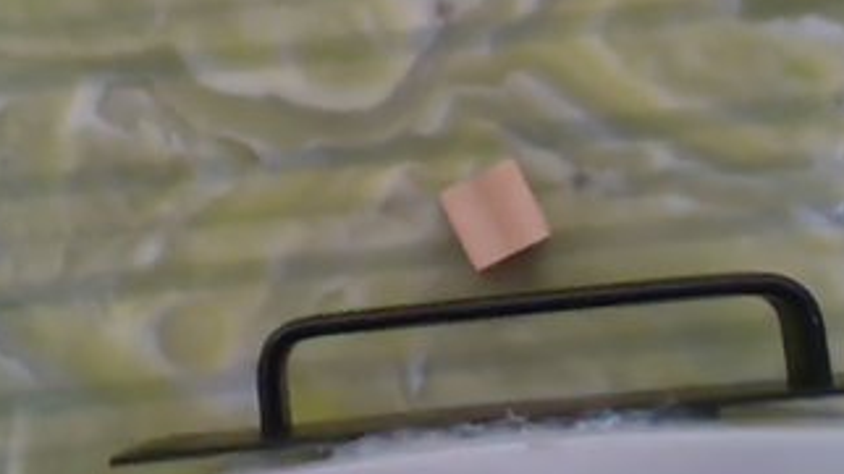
Let's figure out how wide the block at (496, 218) is. (Unit: cm) 2.9 cm
How far does the camera sit from the block at (496, 218), in cm? 40.9 cm
